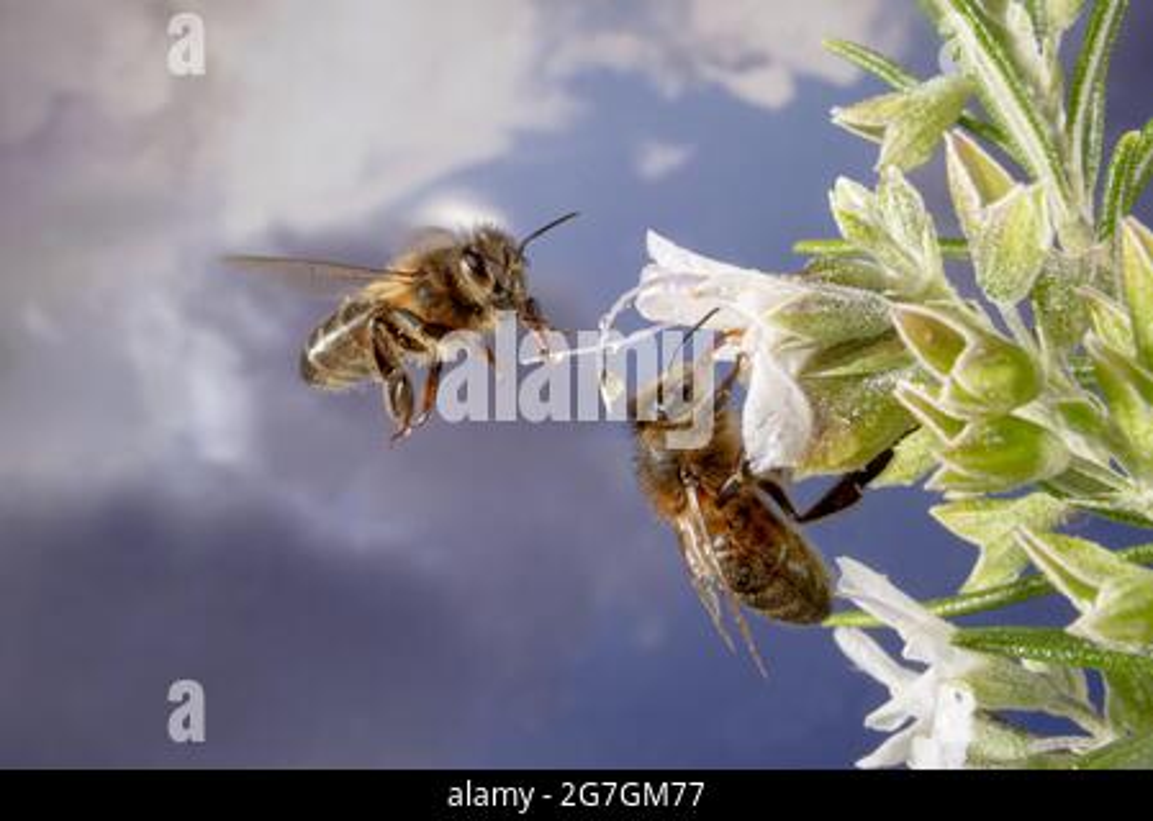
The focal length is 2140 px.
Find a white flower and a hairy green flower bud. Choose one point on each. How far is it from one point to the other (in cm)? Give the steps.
White flower: pixel (946, 683), depth ~ 11.5 cm
Hairy green flower bud: pixel (1005, 452), depth ~ 9.9 cm
Difference in the image plane ~ 1.3 cm
Depth difference = 11.5 - 9.9 = 1.6 cm
Distance = sqrt(difference in the image plane**2 + depth difference**2) = sqrt(1.3**2 + 1.6**2) = 2.1 cm
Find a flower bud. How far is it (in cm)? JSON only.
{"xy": [907, 119], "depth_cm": 11.7}
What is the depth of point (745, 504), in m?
0.129
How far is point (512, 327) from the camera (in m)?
0.167
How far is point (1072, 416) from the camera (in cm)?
10.1
